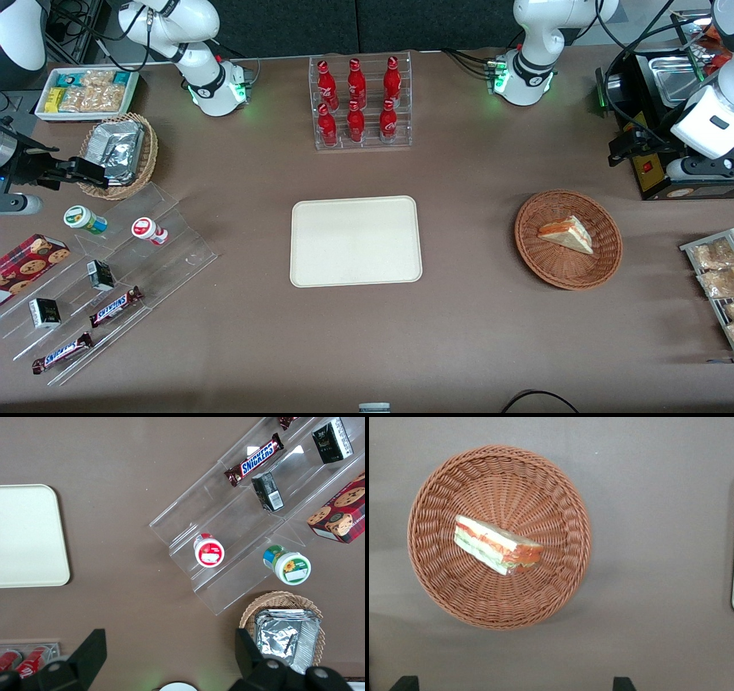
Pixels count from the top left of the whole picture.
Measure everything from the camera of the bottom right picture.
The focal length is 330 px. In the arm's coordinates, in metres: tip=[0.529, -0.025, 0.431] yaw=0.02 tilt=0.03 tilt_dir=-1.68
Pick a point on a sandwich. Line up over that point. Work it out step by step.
Sandwich: pixel (496, 544)
Going straight down, the gripper lands at: (535, 560)
Error right in the picture: about -0.053 m
Error up in the picture: about 0.038 m
Picture right, in the arm's axes = (cos(yaw), sin(yaw)) = (cos(0.02), sin(0.02)) = (1.000, 0.020)
Picture up, in the arm's axes = (-sin(yaw), cos(yaw)) = (-0.020, 1.000)
Move = error right * picture right + error up * picture up = -0.053 * (1.000, 0.020) + 0.038 * (-0.020, 1.000) = (-0.054, 0.037) m
Target = tip + move = (0.529, -0.025) + (-0.054, 0.037) = (0.475, 0.012) m
Length of the move = sqrt((-0.054)^2 + 0.037^2) = 0.065 m
Lined up before the move (within 0.02 m)? 0.065 >= 0.02, so no
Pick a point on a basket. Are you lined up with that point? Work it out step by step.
Basket: pixel (438, 581)
Going straight down, the gripper lands at: (535, 560)
Error right in the picture: about -0.164 m
Error up in the picture: about -0.031 m
Picture right, in the arm's axes = (cos(yaw), sin(yaw)) = (cos(0.02), sin(0.02)) = (1.000, 0.020)
Picture up, in the arm's axes = (-sin(yaw), cos(yaw)) = (-0.020, 1.000)
Move = error right * picture right + error up * picture up = -0.164 * (1.000, 0.020) + (-0.031) * (-0.020, 1.000) = (-0.163, -0.034) m
Target = tip + move = (0.529, -0.025) + (-0.163, -0.034) = (0.366, -0.059) m
Length of the move = sqrt((-0.163)^2 + (-0.034)^2) = 0.167 m
Lined up (within 0.02 m)? 0.167 >= 0.02, so no
